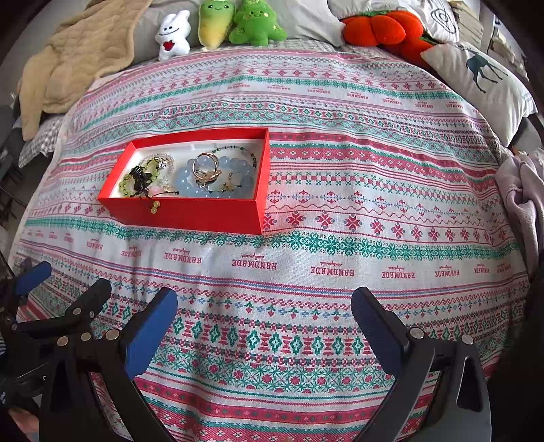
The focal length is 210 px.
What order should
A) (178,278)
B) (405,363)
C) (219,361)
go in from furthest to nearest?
1. (178,278)
2. (219,361)
3. (405,363)

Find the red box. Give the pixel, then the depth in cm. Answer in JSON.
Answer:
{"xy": [190, 214], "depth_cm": 17.9}

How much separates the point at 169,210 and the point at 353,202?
184mm

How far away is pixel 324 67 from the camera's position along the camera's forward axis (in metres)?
0.310

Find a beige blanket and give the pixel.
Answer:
(78, 57)

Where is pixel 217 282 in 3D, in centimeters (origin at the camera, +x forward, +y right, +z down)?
(18.5, -4.5, 4.9)

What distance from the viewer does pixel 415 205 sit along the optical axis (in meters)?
0.203

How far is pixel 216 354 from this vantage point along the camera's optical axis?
15.0cm

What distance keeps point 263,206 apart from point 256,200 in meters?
0.039

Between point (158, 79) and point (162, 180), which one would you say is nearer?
point (162, 180)

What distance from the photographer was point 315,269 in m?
0.181

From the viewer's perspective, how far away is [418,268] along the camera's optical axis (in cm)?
17.2

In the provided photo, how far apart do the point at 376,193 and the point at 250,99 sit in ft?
0.806

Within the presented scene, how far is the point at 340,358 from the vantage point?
0.142 meters

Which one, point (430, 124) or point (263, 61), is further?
point (263, 61)

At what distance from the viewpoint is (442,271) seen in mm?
165

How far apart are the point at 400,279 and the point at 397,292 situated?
0.51 inches

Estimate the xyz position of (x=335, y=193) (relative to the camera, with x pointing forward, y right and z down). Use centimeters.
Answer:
(21.7, 7.5, -3.9)

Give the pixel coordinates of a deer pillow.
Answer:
(482, 78)

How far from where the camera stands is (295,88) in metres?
0.309
